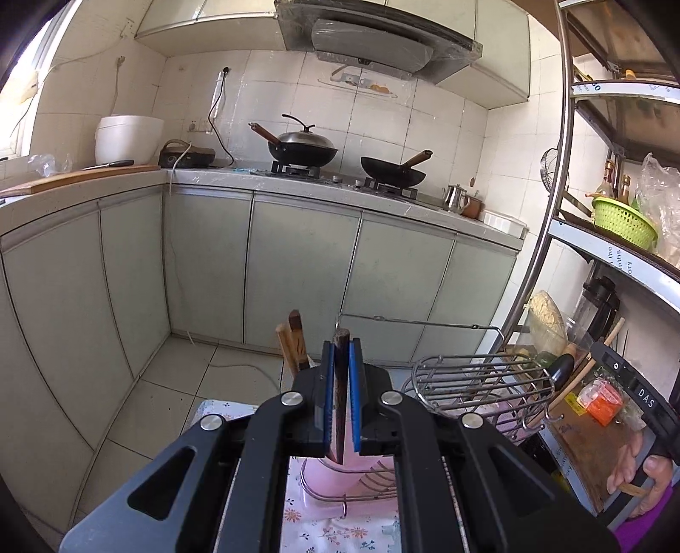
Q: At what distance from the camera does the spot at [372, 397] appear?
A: About 8.3 centimeters.
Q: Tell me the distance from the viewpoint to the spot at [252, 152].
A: Looks like 126.6 centimeters.
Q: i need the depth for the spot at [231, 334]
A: Estimated at 108.3 centimeters.
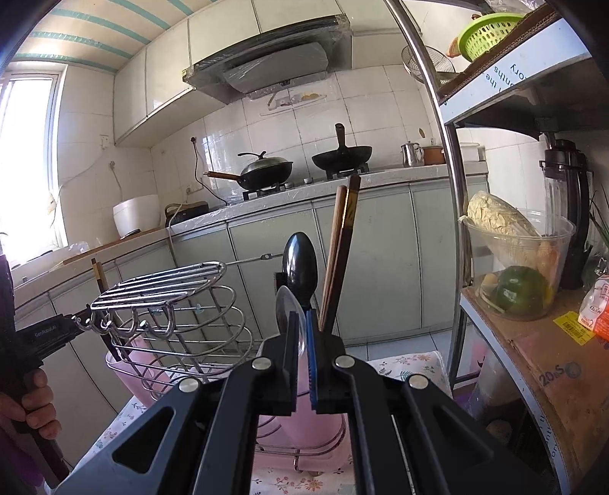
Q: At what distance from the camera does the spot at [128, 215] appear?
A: About 105.4 centimeters.
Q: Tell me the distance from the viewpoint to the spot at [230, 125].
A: Looks like 143.1 centimeters.
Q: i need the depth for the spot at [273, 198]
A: Estimated at 93.2 centimeters.
